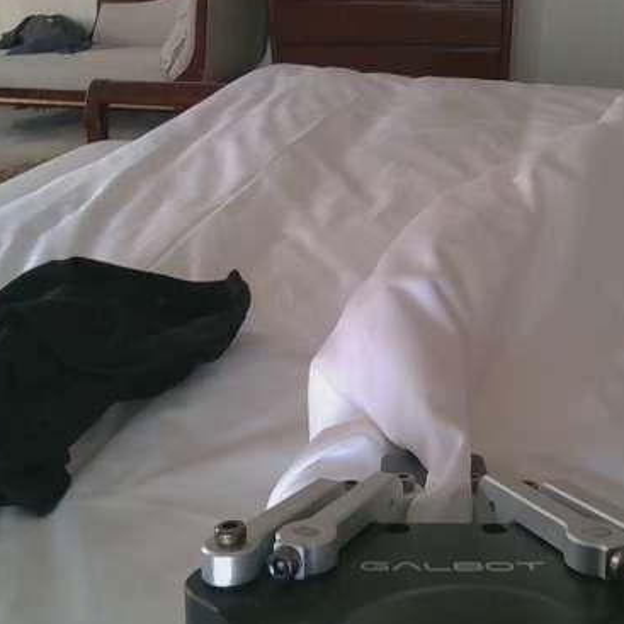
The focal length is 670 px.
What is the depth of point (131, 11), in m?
3.634
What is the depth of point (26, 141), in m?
3.459
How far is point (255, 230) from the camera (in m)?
0.842
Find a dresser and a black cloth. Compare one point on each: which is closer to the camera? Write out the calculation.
Dresser: at (395, 5), depth ~ 298.7 cm
Black cloth: at (43, 31), depth ~ 354.5 cm
Comparison: 298.7 < 354.5
Answer: dresser
